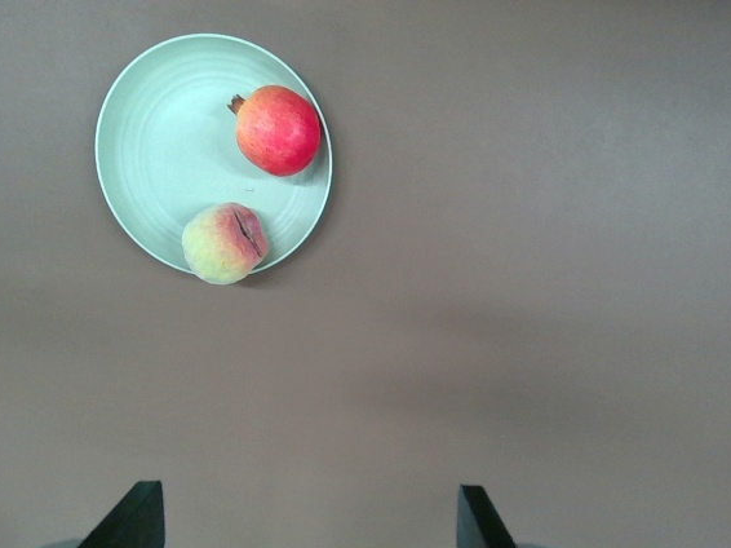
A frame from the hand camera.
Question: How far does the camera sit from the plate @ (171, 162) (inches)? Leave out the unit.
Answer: 19.5

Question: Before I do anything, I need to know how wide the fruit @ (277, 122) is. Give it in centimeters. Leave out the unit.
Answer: 7.5

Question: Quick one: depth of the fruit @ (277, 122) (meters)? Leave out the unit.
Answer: 0.429

